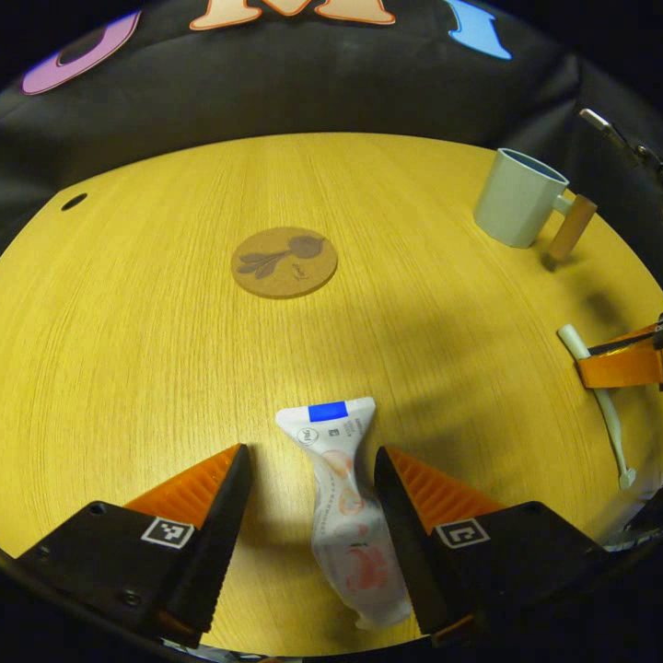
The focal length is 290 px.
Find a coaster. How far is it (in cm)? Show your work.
Position in the image: (287, 259)
Edge pixels: (231, 262), (336, 262)
Size in the image = 336 - 231 = 105 px
Actual size: about 8.1 cm
Distance = focal length * actual size / size in the image = 290 * 8.1 / 105 = 22.4 cm
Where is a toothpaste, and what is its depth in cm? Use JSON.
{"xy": [324, 426], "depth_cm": 13.7}
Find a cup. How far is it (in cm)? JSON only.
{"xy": [520, 199], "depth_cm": 18.9}
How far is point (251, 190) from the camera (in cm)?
28.9
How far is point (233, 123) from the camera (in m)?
0.38
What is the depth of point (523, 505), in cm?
6.7
